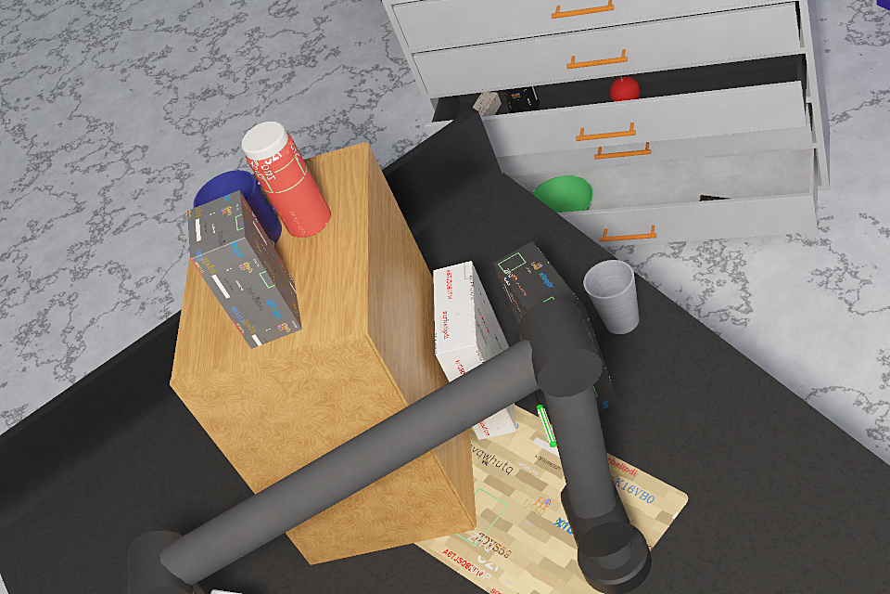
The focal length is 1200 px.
The jar at pixel column 286, row 179 is how far from the camera?
a: 79 cm
b: 24 cm
c: 43 cm
d: 145 cm

d

Depth estimate for the box at pixel column 468, row 334, please.
a: 328 cm
b: 164 cm
c: 232 cm
d: 116 cm

b

between the cup at pixel column 612, row 284 and the spot at pixel column 425, row 242 which is further from camera
a: the cup at pixel column 612, row 284
b: the spot at pixel column 425, row 242

b

For this image, determine the depth of the screwdriver at pixel column 545, row 423.
a: 175 cm
b: 486 cm
c: 291 cm

a

